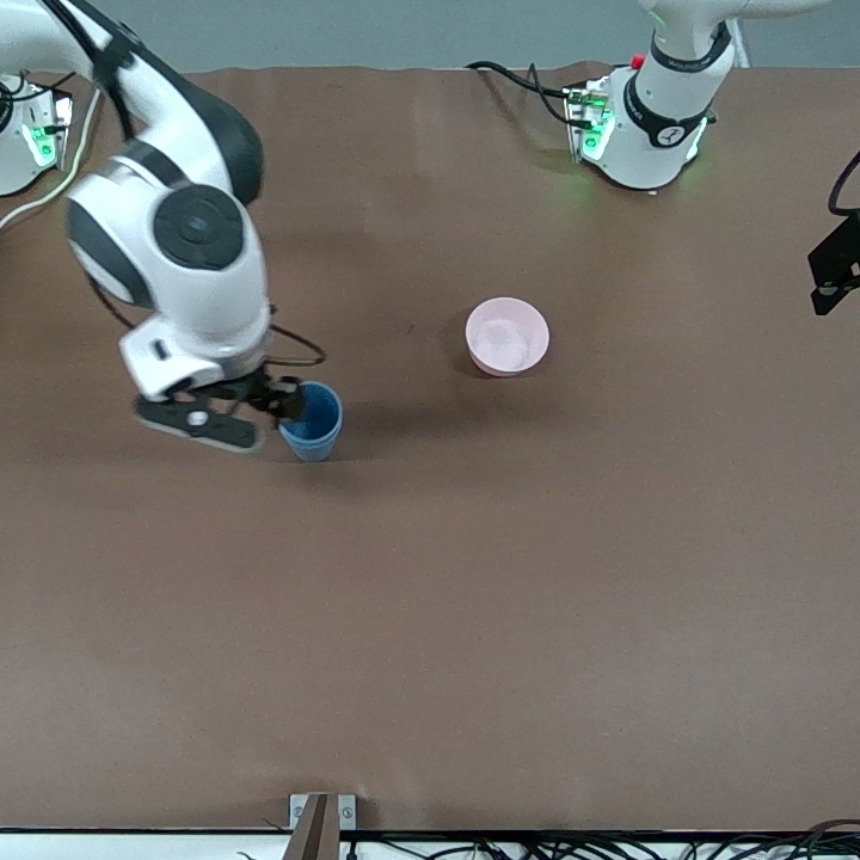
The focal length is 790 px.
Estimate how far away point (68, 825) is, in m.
0.970
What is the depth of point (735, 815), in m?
0.954
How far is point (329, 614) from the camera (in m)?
1.052
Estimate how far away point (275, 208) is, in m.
1.266
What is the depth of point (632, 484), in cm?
110.4
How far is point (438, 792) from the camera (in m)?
0.969
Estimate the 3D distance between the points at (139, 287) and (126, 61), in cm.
18.7
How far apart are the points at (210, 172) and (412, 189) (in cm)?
72.5
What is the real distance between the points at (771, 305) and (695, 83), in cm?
35.7
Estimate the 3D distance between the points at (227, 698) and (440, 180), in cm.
86.5
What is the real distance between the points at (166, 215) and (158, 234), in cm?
1.5
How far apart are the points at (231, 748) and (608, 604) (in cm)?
52.7
